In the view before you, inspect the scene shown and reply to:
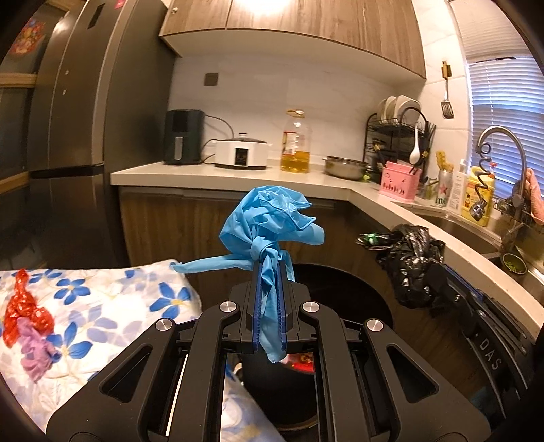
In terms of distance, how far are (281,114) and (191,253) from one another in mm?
941

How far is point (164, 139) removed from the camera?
944 mm

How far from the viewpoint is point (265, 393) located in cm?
20.7

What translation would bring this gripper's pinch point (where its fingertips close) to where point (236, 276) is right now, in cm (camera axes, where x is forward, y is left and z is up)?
(73.0, 14.3, -22.2)

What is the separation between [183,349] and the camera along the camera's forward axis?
62 millimetres

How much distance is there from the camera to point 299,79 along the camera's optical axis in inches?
42.87

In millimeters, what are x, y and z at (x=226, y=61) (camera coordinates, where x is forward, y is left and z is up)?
(1027, 274, 988)

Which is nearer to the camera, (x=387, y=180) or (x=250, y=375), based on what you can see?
(x=250, y=375)

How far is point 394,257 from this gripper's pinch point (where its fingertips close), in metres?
0.104

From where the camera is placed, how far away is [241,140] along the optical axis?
92.2 cm

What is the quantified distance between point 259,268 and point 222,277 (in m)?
0.813

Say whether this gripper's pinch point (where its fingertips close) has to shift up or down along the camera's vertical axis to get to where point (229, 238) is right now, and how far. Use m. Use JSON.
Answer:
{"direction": "up", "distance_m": 0.020}

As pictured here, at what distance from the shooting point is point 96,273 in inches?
13.23

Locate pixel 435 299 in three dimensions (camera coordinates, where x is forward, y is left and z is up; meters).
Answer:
(0.109, -0.125, -0.062)

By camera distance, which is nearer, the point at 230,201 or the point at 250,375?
the point at 250,375

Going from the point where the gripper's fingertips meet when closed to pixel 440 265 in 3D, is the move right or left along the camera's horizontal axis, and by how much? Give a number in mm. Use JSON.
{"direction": "right", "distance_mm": 127}

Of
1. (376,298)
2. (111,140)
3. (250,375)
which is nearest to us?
(250,375)

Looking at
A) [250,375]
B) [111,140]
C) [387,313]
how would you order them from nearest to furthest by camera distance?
[250,375] → [387,313] → [111,140]

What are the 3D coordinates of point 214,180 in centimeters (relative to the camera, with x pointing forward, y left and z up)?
(71.3, 19.8, 12.8)

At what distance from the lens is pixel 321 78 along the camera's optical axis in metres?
1.087

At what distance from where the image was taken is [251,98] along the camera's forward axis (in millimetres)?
1121

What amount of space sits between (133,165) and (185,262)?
54.5cm

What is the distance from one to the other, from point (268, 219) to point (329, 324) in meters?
0.078

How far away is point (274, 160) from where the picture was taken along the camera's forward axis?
123.6 centimetres

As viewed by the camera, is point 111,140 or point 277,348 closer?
point 277,348

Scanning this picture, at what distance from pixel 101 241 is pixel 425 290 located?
97.6 centimetres

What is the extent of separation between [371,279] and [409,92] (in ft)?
4.123
